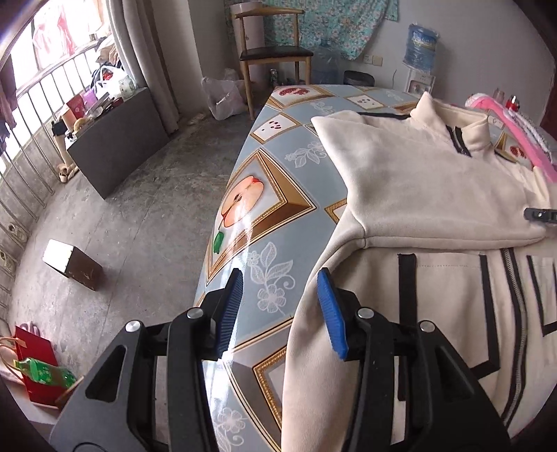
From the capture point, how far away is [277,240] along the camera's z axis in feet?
0.611

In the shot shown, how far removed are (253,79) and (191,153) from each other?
846 mm

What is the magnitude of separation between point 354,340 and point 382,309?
0.282ft

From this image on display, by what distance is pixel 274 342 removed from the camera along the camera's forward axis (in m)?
0.136

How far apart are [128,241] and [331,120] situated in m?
0.913

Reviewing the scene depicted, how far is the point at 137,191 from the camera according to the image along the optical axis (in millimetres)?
931

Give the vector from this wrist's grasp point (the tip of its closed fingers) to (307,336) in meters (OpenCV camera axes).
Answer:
(0.019, 0.042, -0.003)

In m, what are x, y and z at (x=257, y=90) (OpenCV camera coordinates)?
(-0.186, -1.043, 1.473)

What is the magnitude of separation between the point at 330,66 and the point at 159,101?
4.077 feet

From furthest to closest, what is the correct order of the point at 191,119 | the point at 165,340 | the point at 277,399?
the point at 191,119, the point at 277,399, the point at 165,340

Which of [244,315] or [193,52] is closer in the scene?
[244,315]

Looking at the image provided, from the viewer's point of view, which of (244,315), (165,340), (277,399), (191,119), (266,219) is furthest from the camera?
(191,119)

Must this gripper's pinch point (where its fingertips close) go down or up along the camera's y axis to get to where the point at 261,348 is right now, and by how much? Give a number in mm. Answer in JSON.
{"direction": "down", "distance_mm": 57}

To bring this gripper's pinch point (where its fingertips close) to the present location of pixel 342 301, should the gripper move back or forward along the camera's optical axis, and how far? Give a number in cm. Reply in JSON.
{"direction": "back", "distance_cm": 4.4}

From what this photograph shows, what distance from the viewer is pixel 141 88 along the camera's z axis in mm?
849

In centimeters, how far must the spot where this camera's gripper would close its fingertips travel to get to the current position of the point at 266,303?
3.8

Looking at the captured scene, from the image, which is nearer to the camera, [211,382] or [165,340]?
[165,340]

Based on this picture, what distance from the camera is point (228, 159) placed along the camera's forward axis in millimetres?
1005

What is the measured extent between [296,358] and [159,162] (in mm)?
1238

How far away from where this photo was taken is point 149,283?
2.155 feet

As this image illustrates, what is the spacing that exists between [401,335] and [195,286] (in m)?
0.693

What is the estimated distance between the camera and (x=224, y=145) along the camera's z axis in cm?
107.3

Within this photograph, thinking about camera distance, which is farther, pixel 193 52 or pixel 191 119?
pixel 191 119

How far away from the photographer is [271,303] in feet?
0.507

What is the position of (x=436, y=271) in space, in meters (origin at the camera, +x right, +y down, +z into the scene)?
(0.131, 0.041, 0.142)

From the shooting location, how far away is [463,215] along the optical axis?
173 mm

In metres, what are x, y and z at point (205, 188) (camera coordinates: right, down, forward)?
(-0.328, -0.146, 0.898)
